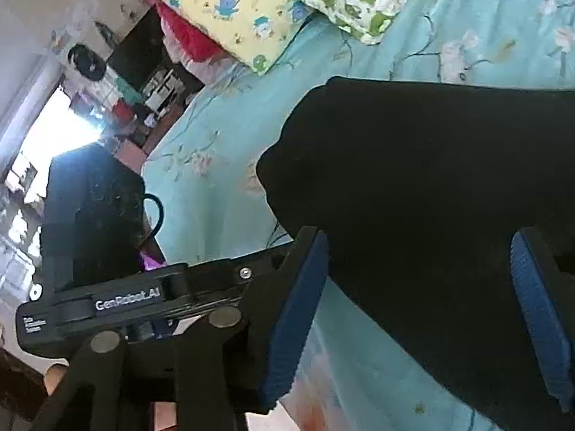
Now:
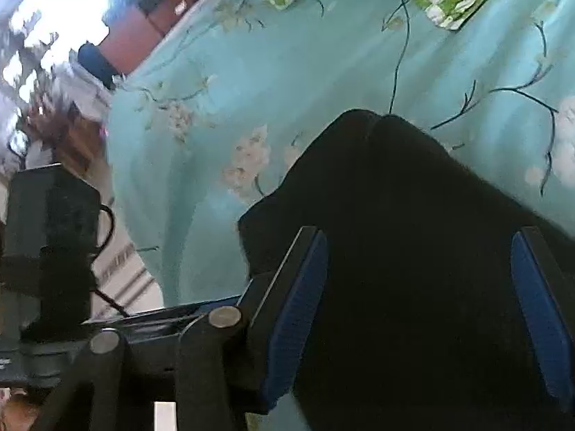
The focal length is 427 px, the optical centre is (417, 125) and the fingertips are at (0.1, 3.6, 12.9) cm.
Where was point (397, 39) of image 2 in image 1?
[345, 62]
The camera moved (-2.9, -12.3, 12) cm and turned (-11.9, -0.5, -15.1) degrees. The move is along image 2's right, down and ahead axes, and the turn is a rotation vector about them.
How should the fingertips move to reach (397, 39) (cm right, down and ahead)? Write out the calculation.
In image 1: (345, 62)
Lens distortion: small
With the camera's turn undone = (345, 62) rotated by (11.9, 0.5, 15.1) degrees = (377, -49)
Parallax in y = -49 - 39 = -88 px
Pixels from centre = -49 - 125 = -174 px
Depth = (focal length * move down - pixels from centre * move ahead) / parallax = (427 * (-12.3) - (-174) * 12) / (-88) = (-5252.1 - (-2088)) / (-88) = -3164.1 / (-88) = 36.0 cm
Right of the camera = (x - centre x) * depth / focal length = (397 - 417) * 36.0 / 427 = -1.7 cm
Down from the camera = (y - centre y) * depth / focal length = (39 - 125) * 36.0 / 427 = -7.3 cm
From the fingertips = (right, down, depth) - fingertips = (-1.7, -7.3, 36.0) - (0.1, 3.6, 12.9) = (-1.8, -10.9, 23.1) cm
Would the fingertips close on that exact spot? no
